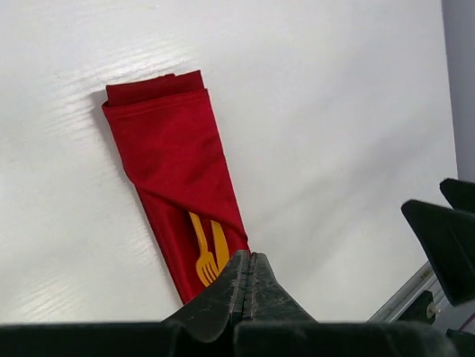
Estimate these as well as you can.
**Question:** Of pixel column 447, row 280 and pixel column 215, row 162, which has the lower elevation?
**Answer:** It's pixel column 215, row 162.

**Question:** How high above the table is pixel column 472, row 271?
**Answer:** It's 20.7 cm up.

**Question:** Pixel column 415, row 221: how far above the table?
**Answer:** It's 16.7 cm up.

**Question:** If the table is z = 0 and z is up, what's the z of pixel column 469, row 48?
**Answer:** Its height is 2.1 cm.

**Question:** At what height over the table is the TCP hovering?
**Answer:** I'd estimate 18.5 cm.

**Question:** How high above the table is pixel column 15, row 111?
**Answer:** It's 0.0 cm up.

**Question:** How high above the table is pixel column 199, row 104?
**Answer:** It's 2.3 cm up.

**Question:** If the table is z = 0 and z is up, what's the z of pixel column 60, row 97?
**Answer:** It's 0.0 cm up.

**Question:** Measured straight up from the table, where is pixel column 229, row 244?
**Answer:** It's 1.7 cm up.

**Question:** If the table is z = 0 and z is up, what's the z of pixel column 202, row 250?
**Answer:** Its height is 1.7 cm.

